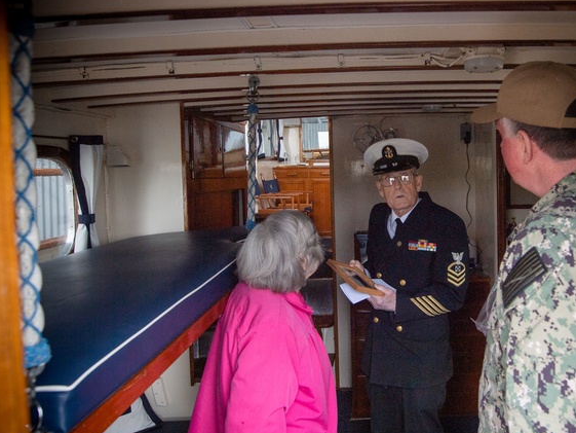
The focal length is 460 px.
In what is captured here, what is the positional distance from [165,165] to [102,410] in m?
2.84

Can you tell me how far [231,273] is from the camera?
8.22 ft

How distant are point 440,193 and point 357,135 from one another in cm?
107

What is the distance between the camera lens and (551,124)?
47.7 inches

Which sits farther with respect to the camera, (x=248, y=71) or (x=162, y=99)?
(x=162, y=99)

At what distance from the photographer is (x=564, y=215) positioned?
3.50ft

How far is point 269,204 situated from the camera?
34.8 feet

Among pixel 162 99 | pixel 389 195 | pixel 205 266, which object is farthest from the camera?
pixel 162 99

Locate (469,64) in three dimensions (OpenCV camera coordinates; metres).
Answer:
(0.81, -0.68, 1.97)

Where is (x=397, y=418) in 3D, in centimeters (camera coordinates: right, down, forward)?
(68, 124, 275)

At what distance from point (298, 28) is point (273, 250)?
933 mm

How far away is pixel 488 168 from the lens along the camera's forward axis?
12.9 ft

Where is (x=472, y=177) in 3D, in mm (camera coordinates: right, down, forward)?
(1929, -410, 4576)

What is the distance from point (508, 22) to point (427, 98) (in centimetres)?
162

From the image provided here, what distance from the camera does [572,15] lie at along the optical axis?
65.3 inches

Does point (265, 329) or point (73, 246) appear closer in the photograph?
point (265, 329)

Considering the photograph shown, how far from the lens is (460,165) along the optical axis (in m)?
4.65

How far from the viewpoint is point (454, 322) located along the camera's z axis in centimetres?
388

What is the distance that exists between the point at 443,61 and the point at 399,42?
0.34m

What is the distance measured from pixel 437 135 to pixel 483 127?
0.61m

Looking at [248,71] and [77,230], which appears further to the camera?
[77,230]

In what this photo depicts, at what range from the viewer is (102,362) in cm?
127

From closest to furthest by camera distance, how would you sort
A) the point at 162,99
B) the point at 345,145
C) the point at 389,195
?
the point at 389,195 → the point at 162,99 → the point at 345,145
